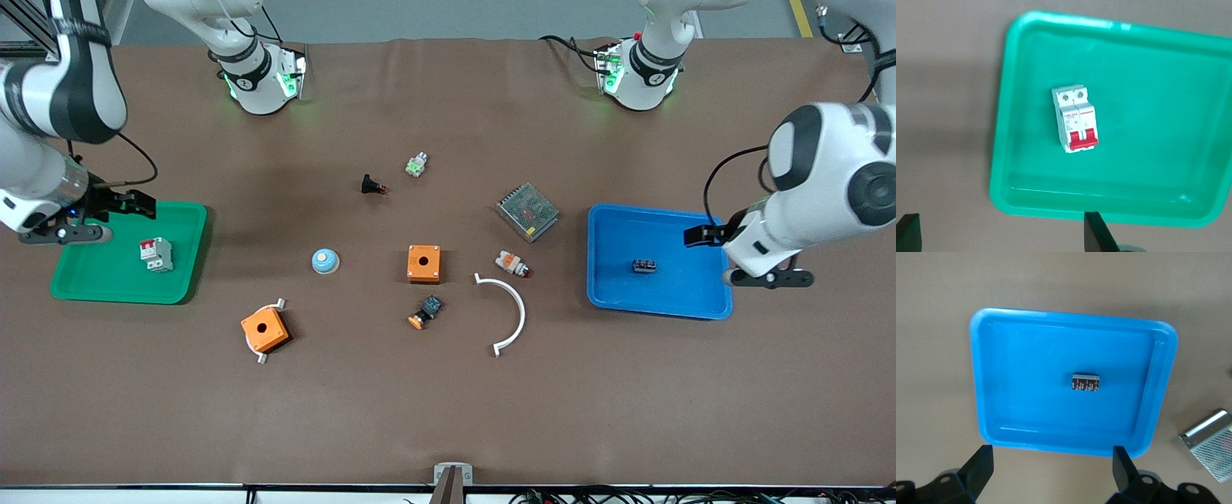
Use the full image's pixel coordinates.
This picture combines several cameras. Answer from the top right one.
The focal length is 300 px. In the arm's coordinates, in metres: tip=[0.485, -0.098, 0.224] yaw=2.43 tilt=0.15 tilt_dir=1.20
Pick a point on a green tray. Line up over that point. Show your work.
Green tray: pixel (1119, 172)
Going straight down, the gripper lands at: (1002, 119)
Error right in the picture ~ 0.162 m
Error up in the picture ~ -0.090 m
Picture right, in the arm's axes = (cos(yaw), sin(yaw)) = (cos(2.43), sin(2.43)) = (-0.757, 0.653)
Picture up, in the arm's axes = (-sin(yaw), cos(yaw)) = (-0.653, -0.757)
Move = error right * picture right + error up * picture up = 0.162 * (-0.757, 0.653) + (-0.090) * (-0.653, -0.757) = (-0.064, 0.174) m
New position = tip + move = (0.485, -0.098) + (-0.064, 0.174) = (0.421, 0.076) m
Length of the move = sqrt((-0.064)**2 + 0.174**2) = 0.185 m
Lined up already (within 0.02 m)? 0.185 >= 0.02, so no
